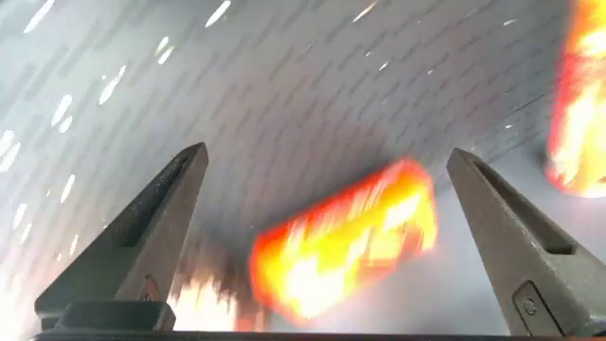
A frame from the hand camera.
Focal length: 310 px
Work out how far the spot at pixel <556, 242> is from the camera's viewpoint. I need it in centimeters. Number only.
8.1
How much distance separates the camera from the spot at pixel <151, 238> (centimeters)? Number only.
8.0
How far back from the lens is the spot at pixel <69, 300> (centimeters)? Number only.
6.4
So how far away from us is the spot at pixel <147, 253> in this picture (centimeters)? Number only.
7.8
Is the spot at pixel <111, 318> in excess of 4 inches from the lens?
Nope
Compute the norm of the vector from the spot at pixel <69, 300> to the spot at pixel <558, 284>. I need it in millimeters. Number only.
107
